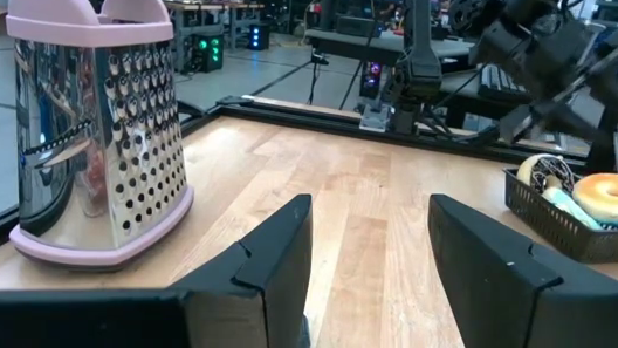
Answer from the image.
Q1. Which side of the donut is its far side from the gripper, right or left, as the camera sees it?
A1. Right

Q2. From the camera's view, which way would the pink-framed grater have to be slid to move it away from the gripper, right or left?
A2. Left

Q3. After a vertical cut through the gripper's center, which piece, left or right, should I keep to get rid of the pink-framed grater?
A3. Right

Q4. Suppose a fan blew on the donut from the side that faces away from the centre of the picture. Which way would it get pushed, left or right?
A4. Left

